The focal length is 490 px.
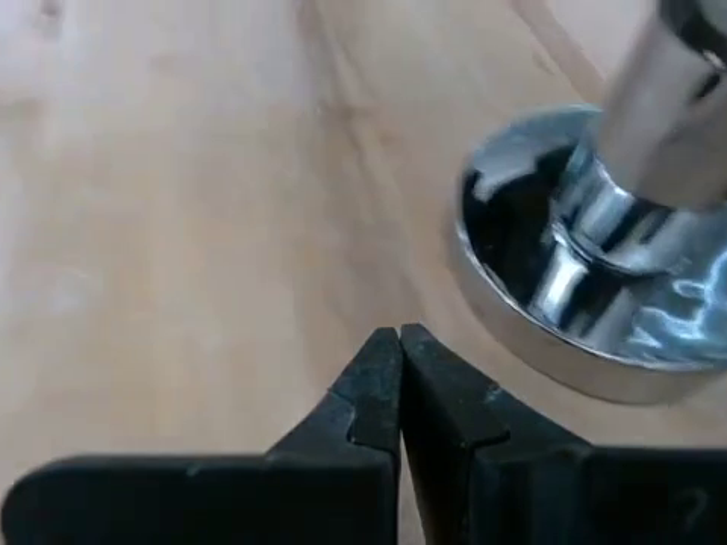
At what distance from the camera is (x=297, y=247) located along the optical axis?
16.3 cm

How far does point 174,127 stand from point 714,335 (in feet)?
0.636

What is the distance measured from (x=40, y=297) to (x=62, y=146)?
0.241ft

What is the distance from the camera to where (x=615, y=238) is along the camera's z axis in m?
0.120

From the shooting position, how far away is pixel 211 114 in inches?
7.96

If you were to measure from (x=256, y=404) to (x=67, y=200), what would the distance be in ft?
0.360

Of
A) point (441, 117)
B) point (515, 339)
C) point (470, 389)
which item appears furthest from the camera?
point (441, 117)

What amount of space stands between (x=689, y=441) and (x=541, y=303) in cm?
5.3

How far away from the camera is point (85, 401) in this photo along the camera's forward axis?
5.21 inches

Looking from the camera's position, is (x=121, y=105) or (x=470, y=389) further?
(x=121, y=105)

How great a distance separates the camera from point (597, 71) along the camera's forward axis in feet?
0.712

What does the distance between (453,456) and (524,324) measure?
6.4 cm

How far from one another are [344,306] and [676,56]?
0.100 m

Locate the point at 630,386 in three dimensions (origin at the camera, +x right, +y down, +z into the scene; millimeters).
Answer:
(66, 28, 122)

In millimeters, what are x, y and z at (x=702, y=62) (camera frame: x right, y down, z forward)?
(60, -37, 88)

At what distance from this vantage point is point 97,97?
210 mm

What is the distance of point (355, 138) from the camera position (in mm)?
193

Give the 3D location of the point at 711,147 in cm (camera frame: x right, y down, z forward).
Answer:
(6.7, -2.4, 9.5)

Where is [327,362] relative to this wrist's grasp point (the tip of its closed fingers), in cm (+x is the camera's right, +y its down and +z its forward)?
(-1.8, 0.7, 3.0)

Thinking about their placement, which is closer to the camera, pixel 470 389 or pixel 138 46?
pixel 470 389

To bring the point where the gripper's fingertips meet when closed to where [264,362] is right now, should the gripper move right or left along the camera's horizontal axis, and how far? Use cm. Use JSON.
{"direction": "left", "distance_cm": 3.6}

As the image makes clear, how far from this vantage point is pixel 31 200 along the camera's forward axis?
0.175 metres

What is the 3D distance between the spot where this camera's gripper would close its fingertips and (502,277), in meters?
0.037

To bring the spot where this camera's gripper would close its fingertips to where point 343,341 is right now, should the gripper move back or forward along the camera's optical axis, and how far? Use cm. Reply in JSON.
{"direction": "forward", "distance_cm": 3.4}

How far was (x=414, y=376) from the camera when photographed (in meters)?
0.085

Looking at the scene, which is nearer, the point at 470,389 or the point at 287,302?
the point at 470,389

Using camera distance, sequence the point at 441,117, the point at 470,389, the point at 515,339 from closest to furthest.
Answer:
the point at 470,389 < the point at 515,339 < the point at 441,117
